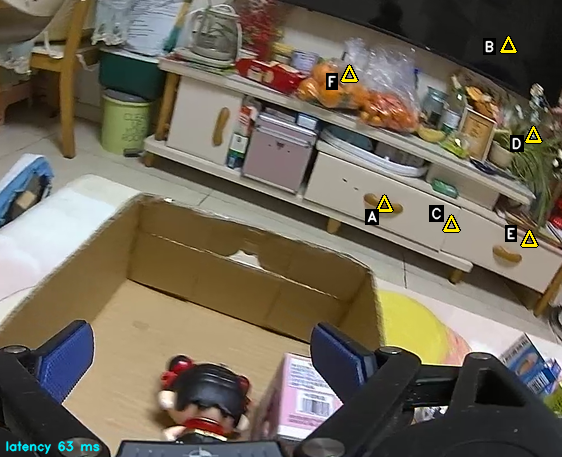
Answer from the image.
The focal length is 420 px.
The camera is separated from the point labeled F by 1.4 m.
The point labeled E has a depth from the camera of 1.2 m.
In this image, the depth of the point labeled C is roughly 1.3 m.
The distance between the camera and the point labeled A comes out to 1.3 m.
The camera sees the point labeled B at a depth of 1.2 m.
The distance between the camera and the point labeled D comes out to 1.3 m.
